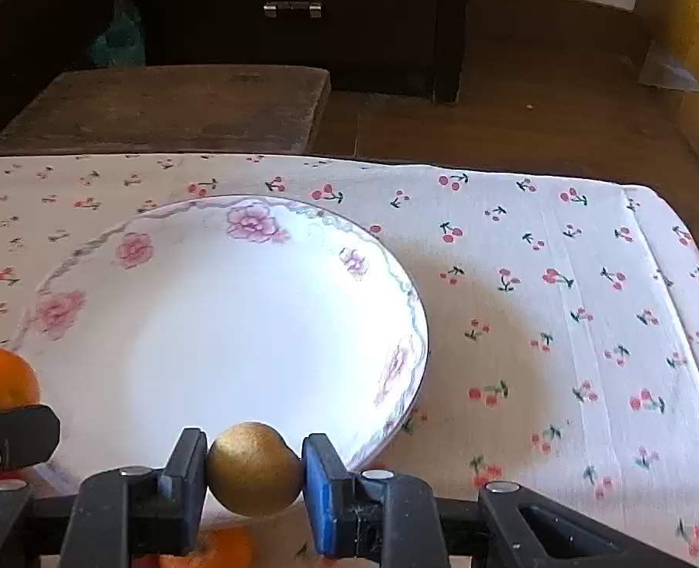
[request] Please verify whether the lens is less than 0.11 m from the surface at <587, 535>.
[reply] yes
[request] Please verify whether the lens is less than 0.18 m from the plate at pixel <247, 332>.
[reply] no
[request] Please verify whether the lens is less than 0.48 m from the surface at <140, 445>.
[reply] yes
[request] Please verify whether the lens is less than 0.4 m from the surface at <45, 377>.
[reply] yes
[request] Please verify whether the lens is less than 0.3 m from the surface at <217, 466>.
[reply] yes
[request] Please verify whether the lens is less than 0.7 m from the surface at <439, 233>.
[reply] yes
